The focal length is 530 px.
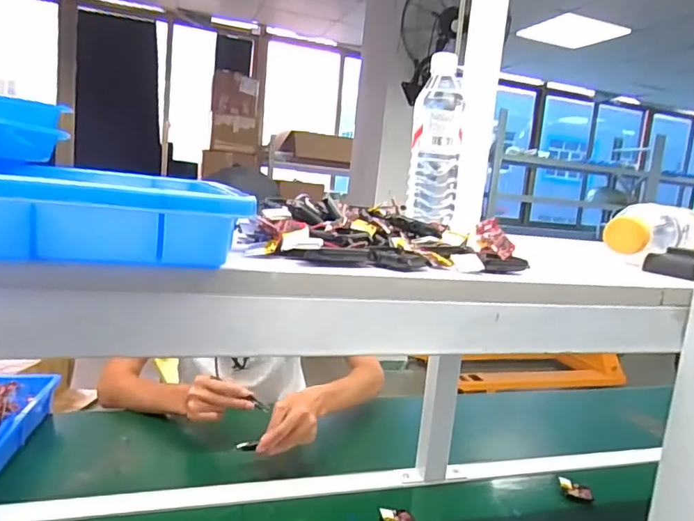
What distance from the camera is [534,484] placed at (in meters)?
0.871

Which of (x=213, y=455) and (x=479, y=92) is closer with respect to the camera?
(x=479, y=92)

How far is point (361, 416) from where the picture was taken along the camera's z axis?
1.119 m

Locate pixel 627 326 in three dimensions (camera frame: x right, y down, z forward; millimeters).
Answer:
(223, 52, 414)

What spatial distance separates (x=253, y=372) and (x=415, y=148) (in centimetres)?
70.2

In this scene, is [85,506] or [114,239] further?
[85,506]

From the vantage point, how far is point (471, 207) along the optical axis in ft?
2.579

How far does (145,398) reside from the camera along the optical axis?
1003mm

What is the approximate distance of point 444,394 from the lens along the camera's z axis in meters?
0.828

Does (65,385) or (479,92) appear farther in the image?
(65,385)

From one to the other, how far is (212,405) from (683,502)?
2.226ft

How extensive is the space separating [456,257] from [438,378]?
0.471m

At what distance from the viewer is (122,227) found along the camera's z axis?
28.2 centimetres

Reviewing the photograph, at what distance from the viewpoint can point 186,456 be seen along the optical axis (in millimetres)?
914

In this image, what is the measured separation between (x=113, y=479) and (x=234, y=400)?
0.214 m

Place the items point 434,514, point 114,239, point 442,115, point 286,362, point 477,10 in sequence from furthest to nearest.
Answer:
point 286,362
point 434,514
point 477,10
point 442,115
point 114,239

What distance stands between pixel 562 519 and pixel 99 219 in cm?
75.9

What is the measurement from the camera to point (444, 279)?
1.261 feet

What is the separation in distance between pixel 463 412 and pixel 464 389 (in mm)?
129

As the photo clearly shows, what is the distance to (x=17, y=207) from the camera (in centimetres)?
26.0

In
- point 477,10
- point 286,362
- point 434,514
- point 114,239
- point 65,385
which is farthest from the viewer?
point 65,385

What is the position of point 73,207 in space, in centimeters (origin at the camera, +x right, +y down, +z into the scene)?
(-13.8, -2.7, 27.1)

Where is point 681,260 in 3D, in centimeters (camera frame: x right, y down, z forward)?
(30.0, 0.0, 46.7)
